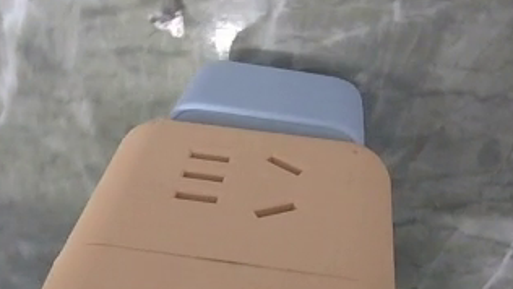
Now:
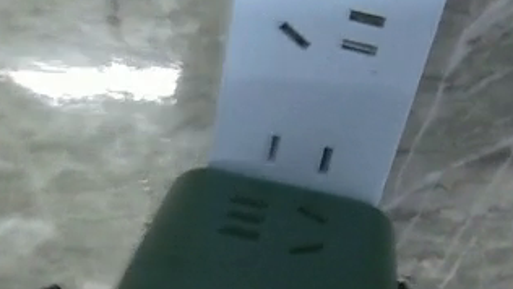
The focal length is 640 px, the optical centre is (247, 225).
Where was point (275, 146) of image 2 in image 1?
moved
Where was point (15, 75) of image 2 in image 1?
hidden
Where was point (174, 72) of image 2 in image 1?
hidden
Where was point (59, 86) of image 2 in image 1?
hidden
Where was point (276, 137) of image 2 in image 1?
moved
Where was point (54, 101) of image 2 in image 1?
hidden
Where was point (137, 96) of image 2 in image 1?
hidden
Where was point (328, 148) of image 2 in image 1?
moved
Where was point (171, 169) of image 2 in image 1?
hidden
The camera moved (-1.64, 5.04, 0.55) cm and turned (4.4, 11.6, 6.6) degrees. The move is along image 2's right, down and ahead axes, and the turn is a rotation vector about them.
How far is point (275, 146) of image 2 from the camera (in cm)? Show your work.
Match in image 1: it moved, so can't triangulate
Depth ~ 15.4 cm
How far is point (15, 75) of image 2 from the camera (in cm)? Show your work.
Match in image 1: hidden, so can't triangulate
Depth ~ 18.5 cm
